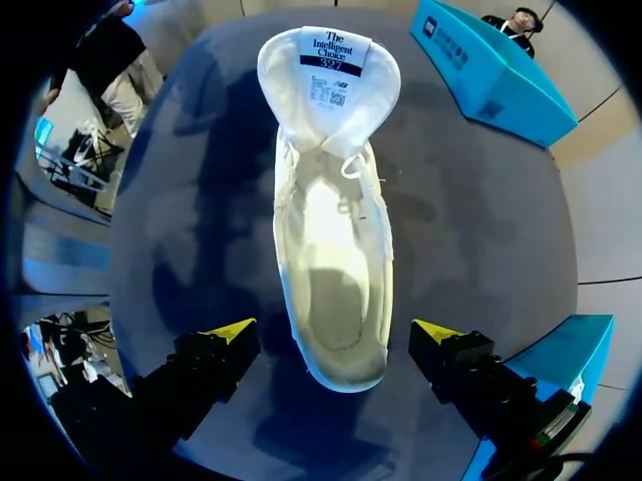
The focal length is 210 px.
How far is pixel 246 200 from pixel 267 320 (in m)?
0.138

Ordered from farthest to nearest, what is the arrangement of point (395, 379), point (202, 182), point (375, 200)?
point (202, 182), point (395, 379), point (375, 200)

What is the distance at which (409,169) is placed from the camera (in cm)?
24.2

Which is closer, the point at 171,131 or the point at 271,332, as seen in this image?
the point at 271,332

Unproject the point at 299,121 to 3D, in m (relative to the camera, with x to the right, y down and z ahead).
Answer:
(-0.024, -0.083, 0.122)

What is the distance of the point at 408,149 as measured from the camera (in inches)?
9.72

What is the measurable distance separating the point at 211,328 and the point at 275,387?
0.102m

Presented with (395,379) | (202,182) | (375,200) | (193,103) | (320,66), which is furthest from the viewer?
(193,103)

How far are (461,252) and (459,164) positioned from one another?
0.127 m

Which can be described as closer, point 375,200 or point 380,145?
point 375,200

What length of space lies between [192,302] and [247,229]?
11.6 centimetres

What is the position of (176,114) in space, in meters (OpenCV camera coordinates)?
(-0.294, -0.245, 0.249)

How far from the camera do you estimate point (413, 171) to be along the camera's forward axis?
242 millimetres

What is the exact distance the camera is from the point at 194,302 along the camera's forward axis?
20.9 centimetres

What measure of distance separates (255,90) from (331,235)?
278 millimetres

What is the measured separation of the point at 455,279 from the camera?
0.737 ft

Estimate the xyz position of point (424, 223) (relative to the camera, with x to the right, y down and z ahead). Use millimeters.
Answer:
(106, -27, 233)

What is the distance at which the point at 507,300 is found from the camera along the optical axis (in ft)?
0.731

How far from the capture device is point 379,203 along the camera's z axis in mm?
130

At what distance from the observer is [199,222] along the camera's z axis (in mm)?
223

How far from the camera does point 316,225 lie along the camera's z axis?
0.692 ft

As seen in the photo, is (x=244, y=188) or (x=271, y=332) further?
(x=244, y=188)

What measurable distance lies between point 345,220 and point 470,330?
0.696 ft
